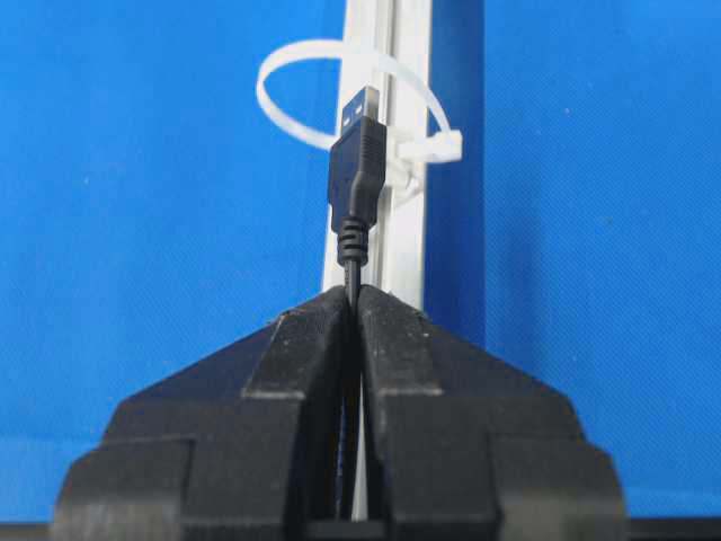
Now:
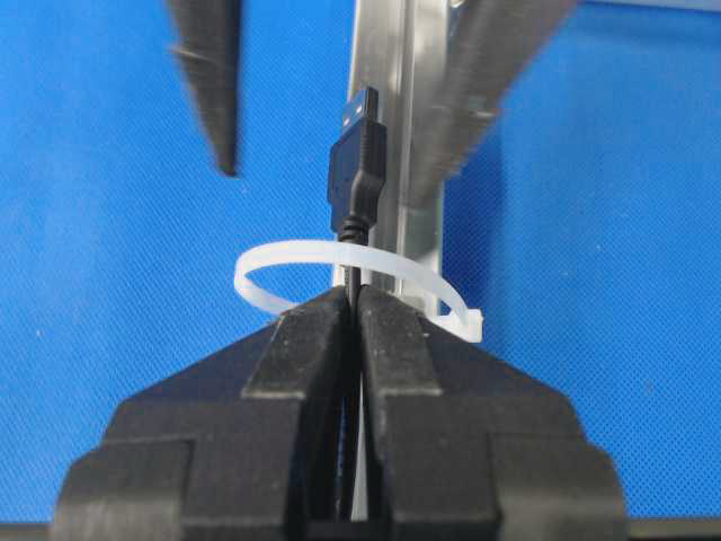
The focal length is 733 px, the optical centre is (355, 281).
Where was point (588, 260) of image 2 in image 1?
[559, 122]
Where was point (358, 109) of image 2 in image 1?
moved
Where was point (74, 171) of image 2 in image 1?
[117, 57]
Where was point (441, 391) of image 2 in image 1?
on the gripper
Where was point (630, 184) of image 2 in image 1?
[596, 61]
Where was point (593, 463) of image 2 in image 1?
on the gripper
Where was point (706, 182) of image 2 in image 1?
[662, 58]
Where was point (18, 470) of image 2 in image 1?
[77, 290]
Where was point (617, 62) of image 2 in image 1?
out of view
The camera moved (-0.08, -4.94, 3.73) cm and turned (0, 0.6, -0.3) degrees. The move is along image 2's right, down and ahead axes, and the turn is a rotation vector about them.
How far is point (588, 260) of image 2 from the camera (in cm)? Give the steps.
In image 1: (559, 122)
Lens distortion: small
Corrected for the turn = (559, 122) rotated by (0, -0.6, 0.3) degrees = (552, 124)
Shift in y = 124 - 260 = -136 px
Pixels from centre = 124 - 281 = -157 px
Depth = (focal length * move down - pixels from centre * move ahead) / shift = (733 * (-4.94) - (-157) * 3.73) / (-136) = (-3621.02 - (-585.61)) / (-136) = -3035.41 / (-136) = 22.3 cm
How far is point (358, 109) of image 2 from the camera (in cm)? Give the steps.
In image 1: it moved, so can't triangulate
Estimated depth ≈ 15.5 cm
